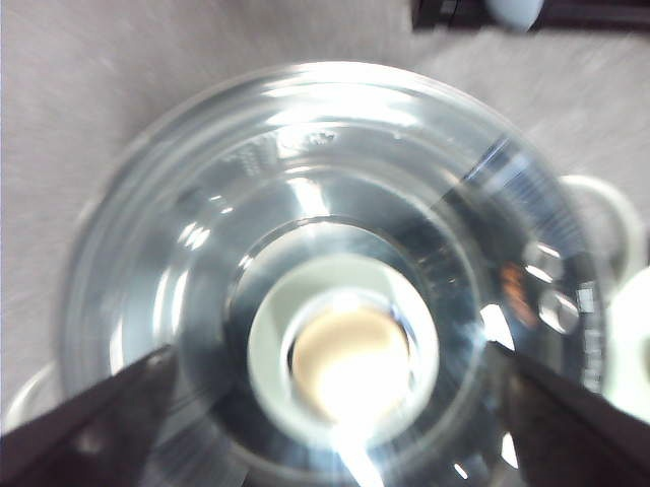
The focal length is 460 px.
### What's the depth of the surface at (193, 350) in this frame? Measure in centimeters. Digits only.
28.0

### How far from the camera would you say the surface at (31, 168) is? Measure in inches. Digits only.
13.2

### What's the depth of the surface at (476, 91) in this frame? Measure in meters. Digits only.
0.358

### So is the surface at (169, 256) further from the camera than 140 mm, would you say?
Yes

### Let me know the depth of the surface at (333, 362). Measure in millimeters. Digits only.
145

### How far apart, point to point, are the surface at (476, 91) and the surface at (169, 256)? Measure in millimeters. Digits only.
260

